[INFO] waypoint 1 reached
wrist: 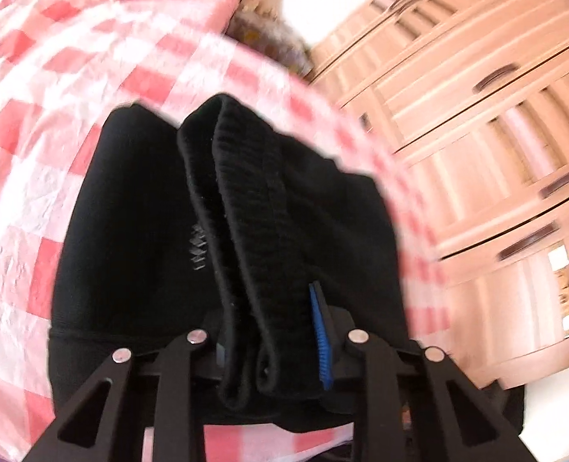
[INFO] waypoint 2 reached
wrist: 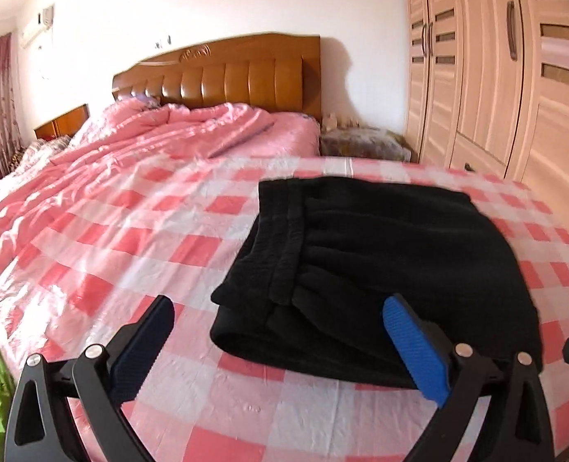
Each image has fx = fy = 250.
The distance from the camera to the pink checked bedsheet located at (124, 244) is 322 mm.
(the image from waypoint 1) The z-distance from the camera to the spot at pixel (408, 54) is 797 mm.
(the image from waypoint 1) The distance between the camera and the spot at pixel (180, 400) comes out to 48 mm.
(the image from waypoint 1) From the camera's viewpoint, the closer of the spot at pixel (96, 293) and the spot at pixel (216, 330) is the spot at pixel (216, 330).
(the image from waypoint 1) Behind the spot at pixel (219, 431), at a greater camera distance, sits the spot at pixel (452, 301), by 403 mm.
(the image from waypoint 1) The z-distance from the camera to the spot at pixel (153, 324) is 127 mm.
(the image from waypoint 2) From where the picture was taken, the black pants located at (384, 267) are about 182 mm away.
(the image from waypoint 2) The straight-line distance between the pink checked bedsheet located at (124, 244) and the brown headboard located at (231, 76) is 1585 mm.
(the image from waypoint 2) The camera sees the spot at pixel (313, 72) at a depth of 1459 mm.
